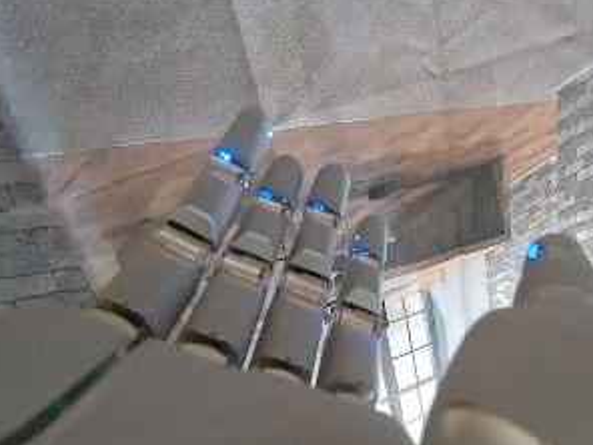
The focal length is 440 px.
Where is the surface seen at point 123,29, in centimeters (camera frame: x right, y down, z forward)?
(-16.2, -17.0, 47.6)

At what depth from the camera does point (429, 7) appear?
20.29 inches

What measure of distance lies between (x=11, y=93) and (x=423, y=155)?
1.445ft

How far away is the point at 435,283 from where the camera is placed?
2.027 feet

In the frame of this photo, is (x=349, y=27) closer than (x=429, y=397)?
Yes

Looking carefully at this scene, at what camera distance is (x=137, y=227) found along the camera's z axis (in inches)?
20.85

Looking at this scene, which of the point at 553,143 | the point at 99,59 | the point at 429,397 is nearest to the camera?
the point at 99,59

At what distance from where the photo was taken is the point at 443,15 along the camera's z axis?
52.1 cm

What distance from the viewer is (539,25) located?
54.3 cm

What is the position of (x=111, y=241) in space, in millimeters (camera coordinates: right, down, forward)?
(-200, 23, 529)

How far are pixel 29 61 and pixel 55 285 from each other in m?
0.215

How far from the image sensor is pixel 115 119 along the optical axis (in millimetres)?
496

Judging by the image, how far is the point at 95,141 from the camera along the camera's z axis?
0.499 meters

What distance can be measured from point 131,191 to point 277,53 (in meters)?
0.210

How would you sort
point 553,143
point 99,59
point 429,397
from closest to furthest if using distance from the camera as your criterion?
point 99,59
point 553,143
point 429,397

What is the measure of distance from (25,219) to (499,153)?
567 millimetres

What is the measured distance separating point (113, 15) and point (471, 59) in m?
0.394

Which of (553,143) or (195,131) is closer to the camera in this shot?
(195,131)

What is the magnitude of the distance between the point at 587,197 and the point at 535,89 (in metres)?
0.191

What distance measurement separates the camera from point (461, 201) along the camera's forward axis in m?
0.589

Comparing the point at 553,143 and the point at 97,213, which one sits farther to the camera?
the point at 553,143

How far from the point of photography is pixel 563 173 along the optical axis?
1.990 feet

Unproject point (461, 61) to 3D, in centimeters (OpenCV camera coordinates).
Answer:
(20.6, -18.2, 53.9)
